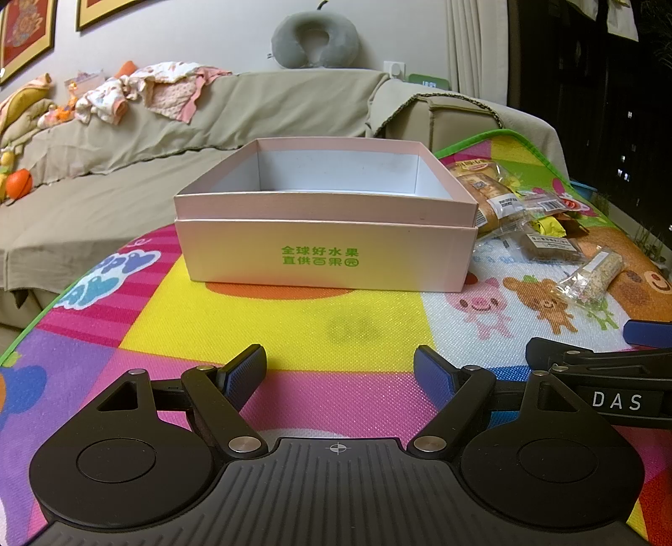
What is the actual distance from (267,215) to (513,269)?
0.203 meters

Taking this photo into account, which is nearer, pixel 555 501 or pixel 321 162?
pixel 555 501

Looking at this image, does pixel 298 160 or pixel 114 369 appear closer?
pixel 114 369

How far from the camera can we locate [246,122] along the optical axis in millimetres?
966

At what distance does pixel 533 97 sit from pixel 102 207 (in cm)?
141.1

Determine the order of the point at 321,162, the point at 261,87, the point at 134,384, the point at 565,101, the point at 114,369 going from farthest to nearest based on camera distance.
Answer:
the point at 261,87 > the point at 565,101 > the point at 321,162 > the point at 114,369 > the point at 134,384

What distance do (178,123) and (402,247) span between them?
116.3cm

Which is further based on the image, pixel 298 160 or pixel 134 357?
pixel 298 160

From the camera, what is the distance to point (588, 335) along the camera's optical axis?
175 millimetres

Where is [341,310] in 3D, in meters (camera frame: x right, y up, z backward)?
(0.000, -0.014, -0.203)

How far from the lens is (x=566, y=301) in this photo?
0.668 ft

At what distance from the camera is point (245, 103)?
37.30 inches

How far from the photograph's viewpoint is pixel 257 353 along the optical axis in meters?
0.140

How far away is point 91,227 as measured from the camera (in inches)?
22.73

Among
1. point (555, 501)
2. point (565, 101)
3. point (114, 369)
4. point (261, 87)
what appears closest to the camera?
point (555, 501)

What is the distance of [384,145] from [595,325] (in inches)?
11.14

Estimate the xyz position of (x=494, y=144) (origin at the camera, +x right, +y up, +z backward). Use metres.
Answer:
(0.236, 0.223, -0.398)

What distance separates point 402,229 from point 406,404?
0.340 feet

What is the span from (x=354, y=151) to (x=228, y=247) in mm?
207

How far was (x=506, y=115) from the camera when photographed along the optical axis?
39.0 centimetres

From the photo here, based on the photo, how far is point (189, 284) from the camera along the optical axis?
227 mm

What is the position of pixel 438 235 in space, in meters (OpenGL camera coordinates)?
(0.062, 0.034, -0.188)

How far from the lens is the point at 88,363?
0.523ft
